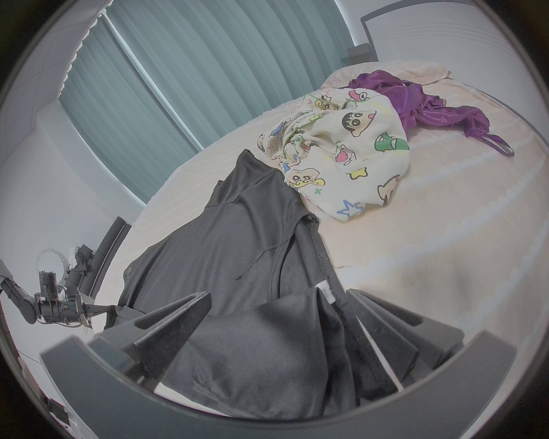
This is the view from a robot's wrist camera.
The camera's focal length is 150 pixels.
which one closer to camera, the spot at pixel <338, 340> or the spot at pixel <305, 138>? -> spot at pixel <338, 340>
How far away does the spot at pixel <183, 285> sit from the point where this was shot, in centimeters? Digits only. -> 19.9
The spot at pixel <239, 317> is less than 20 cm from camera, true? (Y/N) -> Y
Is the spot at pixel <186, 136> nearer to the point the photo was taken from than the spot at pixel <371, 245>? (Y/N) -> N
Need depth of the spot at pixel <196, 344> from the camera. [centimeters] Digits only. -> 12.4
